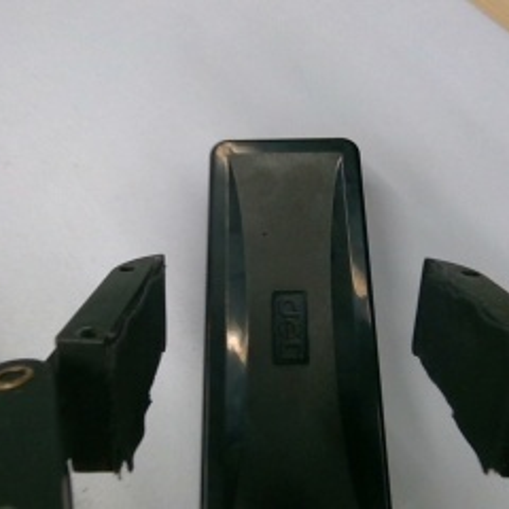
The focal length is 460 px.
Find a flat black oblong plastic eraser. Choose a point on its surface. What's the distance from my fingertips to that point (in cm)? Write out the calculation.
Where the fingertips would meet: pixel (281, 281), depth ≈ 11.2 cm
Flat black oblong plastic eraser: pixel (289, 327), depth ≈ 11.6 cm
Ahead = object depth - fingertip depth = 11.6 - 11.2 = 0.4 cm
Right of the fingertips ≈ 0.2 cm
Down from the fingertips ≈ 1.2 cm
Distance = √(ahead² + right² + down²) = √(0.4² + 0.2² + 1.2²) = 1.3 cm
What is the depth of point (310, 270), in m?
0.135
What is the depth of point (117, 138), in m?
0.184
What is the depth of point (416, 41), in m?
0.194
